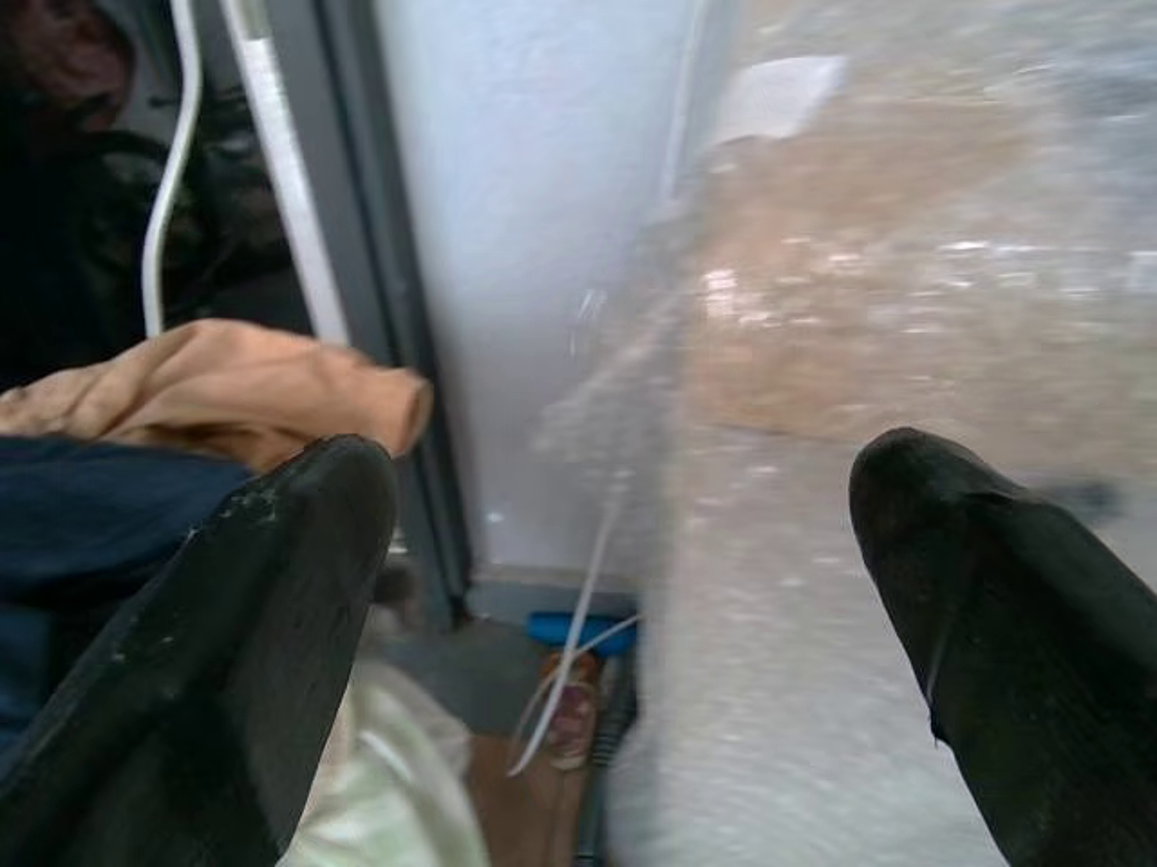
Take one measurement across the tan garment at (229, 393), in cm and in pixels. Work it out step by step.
Physical size ≈ 18.1 cm
Edges: (68, 370), (426, 423)
Size in the image = √((426 − 68)² + (423 − 370)²) = 362 px
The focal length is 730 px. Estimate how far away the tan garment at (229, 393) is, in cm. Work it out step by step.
Distance from the camera = focal length × physical size ÷ size in the image = 730 × 18.1 ÷ 362 = 36.5 cm
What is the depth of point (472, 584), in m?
0.895
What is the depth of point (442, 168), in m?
0.662
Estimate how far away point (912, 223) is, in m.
0.161
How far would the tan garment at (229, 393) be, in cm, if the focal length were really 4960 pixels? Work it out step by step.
Distance from the camera = focal length × physical size ÷ size in the image = 4960 × 18.1 ÷ 362 = 248.0 cm
